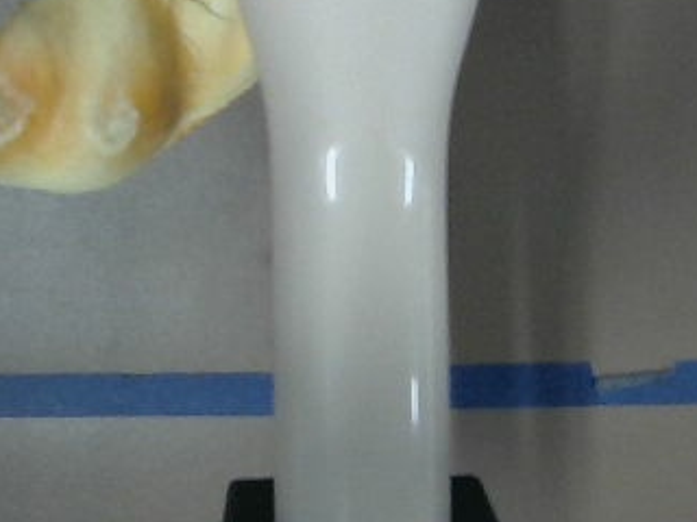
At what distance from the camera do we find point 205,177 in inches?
7.59

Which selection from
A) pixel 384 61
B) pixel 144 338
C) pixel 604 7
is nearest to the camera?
pixel 384 61

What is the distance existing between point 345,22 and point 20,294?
0.108m

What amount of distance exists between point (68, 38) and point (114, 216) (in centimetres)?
4.9

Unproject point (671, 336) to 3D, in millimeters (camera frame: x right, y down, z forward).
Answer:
(64, 15, 207)

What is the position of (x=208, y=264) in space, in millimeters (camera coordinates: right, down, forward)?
(-28, 1, 199)

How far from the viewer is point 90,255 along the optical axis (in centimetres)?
19.8

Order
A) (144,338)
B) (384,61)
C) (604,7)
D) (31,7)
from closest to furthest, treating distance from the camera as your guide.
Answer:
(384,61)
(31,7)
(604,7)
(144,338)

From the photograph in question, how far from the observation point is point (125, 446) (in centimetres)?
21.5

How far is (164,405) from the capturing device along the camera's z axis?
0.211 m

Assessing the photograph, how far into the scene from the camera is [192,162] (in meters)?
0.191

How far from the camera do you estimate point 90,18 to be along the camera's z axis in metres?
0.154

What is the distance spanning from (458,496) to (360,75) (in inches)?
2.57

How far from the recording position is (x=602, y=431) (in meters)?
0.214

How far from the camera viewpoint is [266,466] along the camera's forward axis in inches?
8.53

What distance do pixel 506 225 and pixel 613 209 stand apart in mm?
20

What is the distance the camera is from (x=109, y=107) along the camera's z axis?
15.4cm

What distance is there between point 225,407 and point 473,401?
51 millimetres

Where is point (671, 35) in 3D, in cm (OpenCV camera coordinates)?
(5.9, -4.1, 18.5)

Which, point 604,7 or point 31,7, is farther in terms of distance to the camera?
point 604,7

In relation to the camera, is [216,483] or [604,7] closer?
[604,7]
